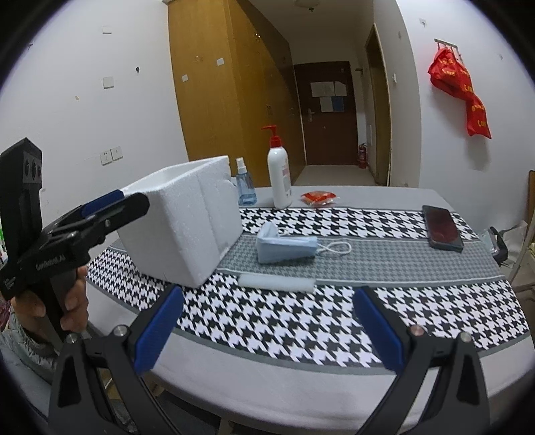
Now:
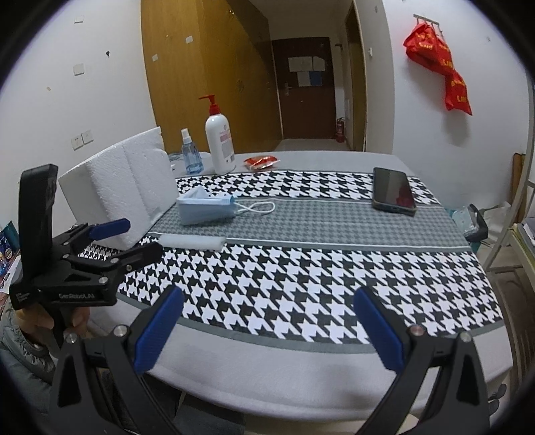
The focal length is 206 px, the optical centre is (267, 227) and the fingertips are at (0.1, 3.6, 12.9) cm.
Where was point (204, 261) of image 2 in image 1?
[298, 303]
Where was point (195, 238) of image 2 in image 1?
[283, 279]
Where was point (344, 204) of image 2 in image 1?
[408, 244]
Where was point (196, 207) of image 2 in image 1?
[281, 248]
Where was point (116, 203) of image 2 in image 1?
[190, 238]
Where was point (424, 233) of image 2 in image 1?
[471, 267]
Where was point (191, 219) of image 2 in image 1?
[271, 258]
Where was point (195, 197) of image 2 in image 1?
[272, 235]
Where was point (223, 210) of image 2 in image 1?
[309, 251]
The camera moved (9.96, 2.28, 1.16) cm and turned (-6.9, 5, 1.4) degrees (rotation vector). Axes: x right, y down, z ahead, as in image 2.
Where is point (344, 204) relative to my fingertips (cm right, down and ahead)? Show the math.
In image 1: (408, 244)
Lens distortion: too large to triangulate
Depth by eye ≈ 31.3 cm
Right of the camera ≈ 12.4 cm
Down from the camera ≈ -3.7 cm
Offset = (right, down, depth) - fingertips = (12.4, -3.7, 31.3) - (0.1, 3.6, 12.9) = (12.3, -7.3, 18.4) cm
Between the fingers? no
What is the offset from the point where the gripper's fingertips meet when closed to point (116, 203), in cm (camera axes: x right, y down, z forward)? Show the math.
In image 1: (190, 238)
Lens distortion: too large to triangulate
Depth by eye ≈ 24.8 cm
Right of the camera ≈ -22.9 cm
Down from the camera ≈ -3.7 cm
Offset = (right, down, depth) - fingertips = (-22.9, -3.7, 24.8) - (0.1, 3.6, 12.9) = (-23.0, -7.3, 11.9) cm
Between the fingers? no
